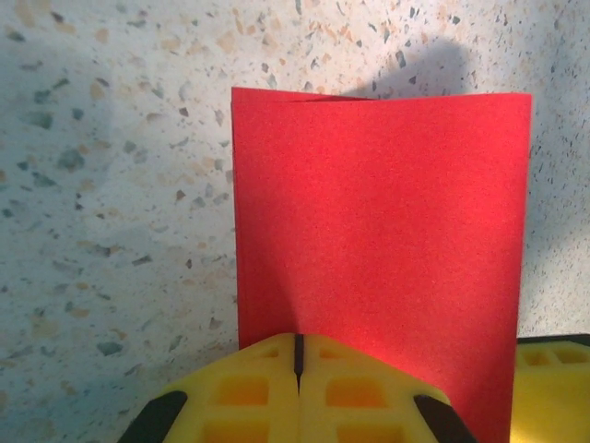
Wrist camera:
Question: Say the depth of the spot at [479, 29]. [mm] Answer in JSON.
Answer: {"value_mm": 117}

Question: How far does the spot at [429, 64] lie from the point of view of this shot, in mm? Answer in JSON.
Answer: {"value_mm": 105}

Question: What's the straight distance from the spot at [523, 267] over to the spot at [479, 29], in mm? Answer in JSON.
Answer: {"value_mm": 120}

